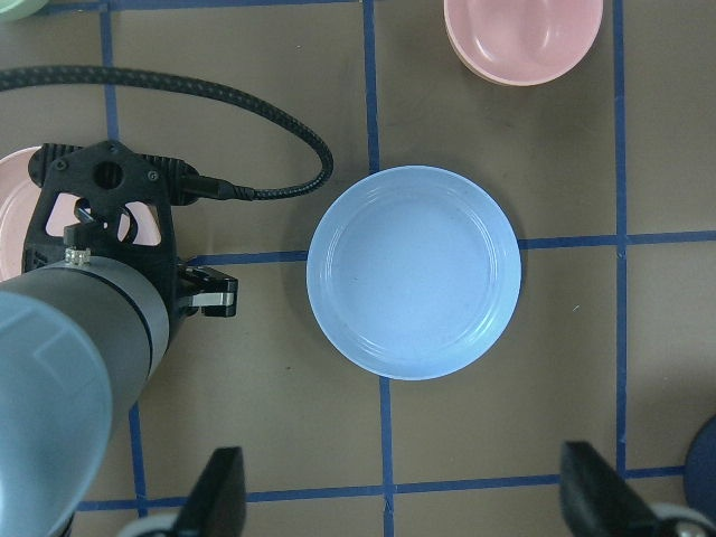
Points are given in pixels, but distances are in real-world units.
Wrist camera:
The spot at pixel (x=492, y=245) lies at a distance from the spot at pixel (x=481, y=503) of about 26.3 centimetres.
From the viewpoint of this photo, the spot at pixel (x=340, y=69) is 48.7 centimetres away.
The range from the camera to the spot at pixel (x=481, y=503) is 52.7 centimetres.
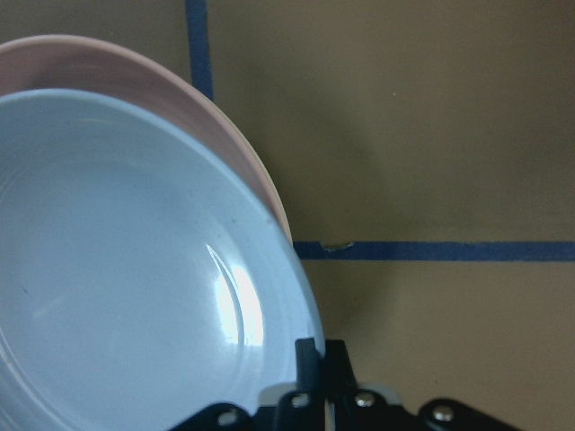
The spot at pixel (x=323, y=211) lies at a distance from the spot at pixel (x=420, y=360) of about 9.4 centimetres.
From the viewpoint of this photo, the spot at pixel (x=323, y=211) is 20.6 centimetres away.
The range from the camera to the spot at pixel (x=427, y=65) is 18.3 centimetres.
